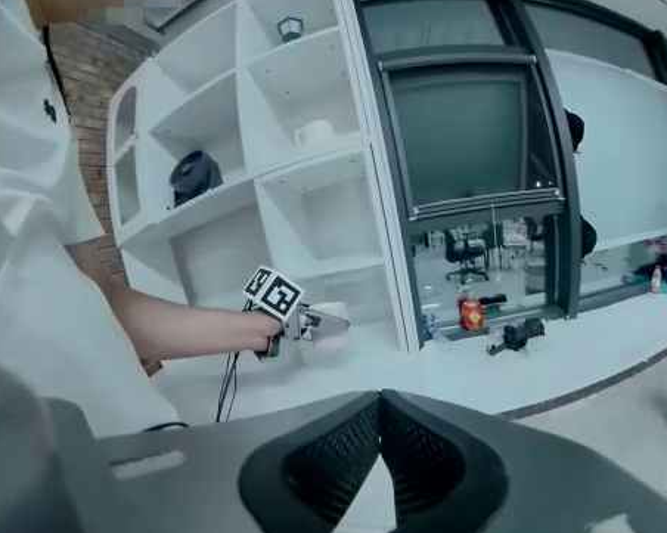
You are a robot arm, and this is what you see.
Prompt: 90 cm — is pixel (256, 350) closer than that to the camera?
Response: Yes

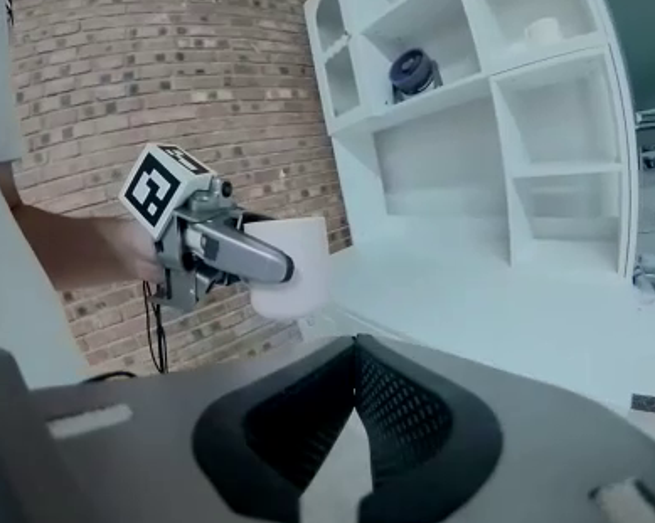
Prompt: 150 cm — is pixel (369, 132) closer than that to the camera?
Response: Yes

